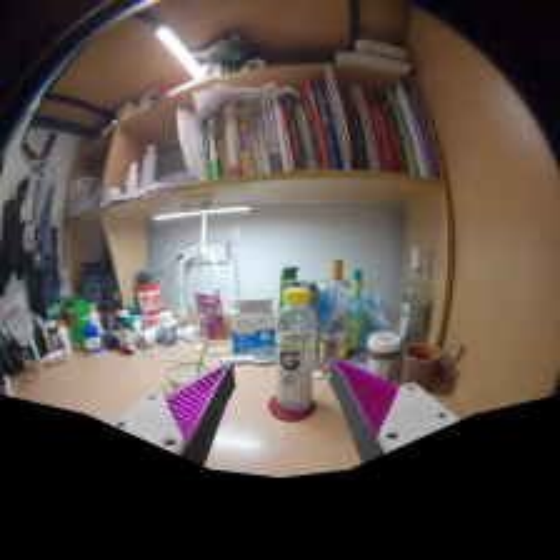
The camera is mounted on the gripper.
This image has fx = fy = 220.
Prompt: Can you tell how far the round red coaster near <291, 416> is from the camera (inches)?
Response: About 14.1 in.

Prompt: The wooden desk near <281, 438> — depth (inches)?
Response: About 12.1 in.

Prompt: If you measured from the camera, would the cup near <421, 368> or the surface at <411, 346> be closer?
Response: The cup near <421, 368>.

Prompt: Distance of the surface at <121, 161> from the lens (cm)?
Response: About 55.6 cm.

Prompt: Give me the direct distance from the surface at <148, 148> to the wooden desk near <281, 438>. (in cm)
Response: About 97.1 cm.

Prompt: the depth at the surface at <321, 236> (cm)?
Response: About 82.3 cm.

